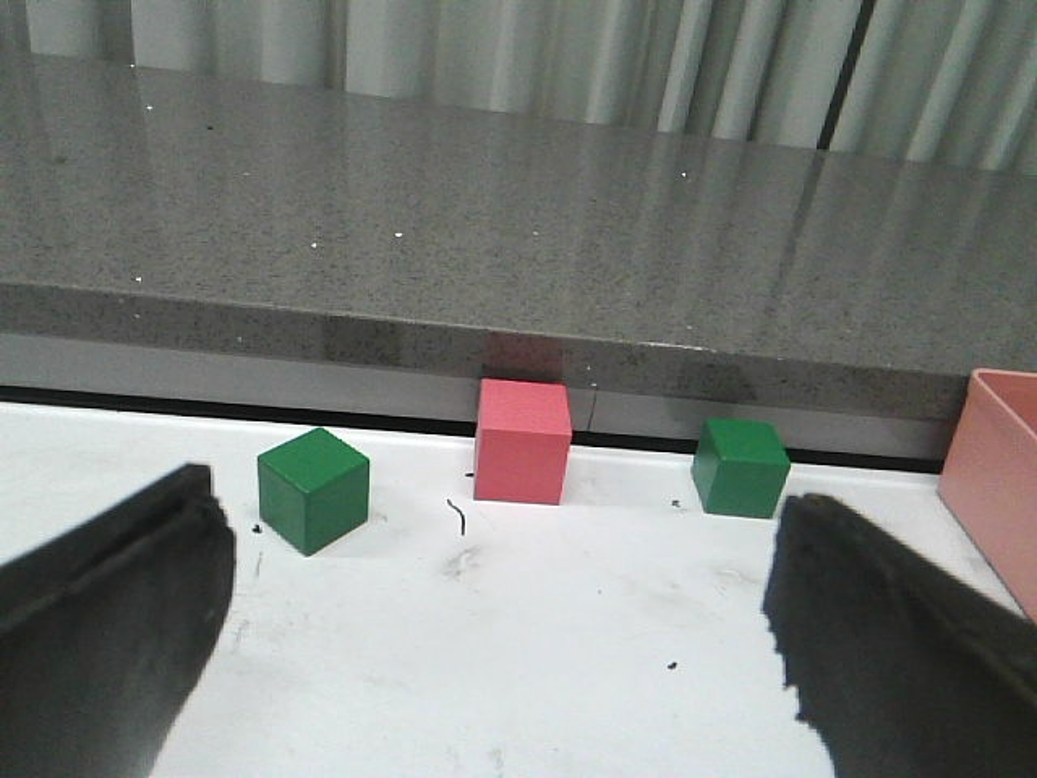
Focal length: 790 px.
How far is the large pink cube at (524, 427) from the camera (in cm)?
54.2
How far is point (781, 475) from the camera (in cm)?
54.0
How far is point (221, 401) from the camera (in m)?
0.584
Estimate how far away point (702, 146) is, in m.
1.059
